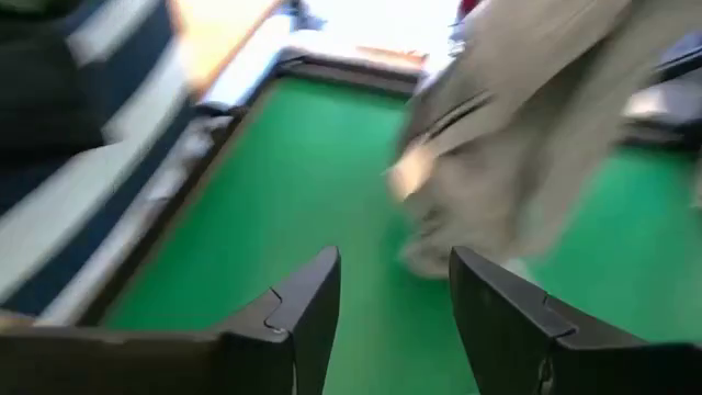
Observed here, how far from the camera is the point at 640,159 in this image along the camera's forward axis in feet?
1.893

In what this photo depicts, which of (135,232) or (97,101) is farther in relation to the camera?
(135,232)

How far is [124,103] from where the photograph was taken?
359 millimetres

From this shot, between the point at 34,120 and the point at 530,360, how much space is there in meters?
0.306

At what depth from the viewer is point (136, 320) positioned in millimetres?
403

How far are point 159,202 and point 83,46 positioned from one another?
0.252 m

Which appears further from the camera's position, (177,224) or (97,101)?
(177,224)

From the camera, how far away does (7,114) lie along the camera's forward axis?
0.722ft

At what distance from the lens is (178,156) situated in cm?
52.4

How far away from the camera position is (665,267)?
45.9cm

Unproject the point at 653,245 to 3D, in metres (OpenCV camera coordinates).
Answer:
(0.408, 0.060, 0.479)

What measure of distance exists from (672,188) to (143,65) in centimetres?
74.6

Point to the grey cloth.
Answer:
(514, 133)

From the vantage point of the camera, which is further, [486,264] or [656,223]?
[656,223]

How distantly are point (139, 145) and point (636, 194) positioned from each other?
2.271 feet

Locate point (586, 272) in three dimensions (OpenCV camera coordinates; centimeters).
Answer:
(29.8, 9.2, 45.1)

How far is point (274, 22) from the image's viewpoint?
0.812 metres

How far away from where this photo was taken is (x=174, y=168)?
524mm
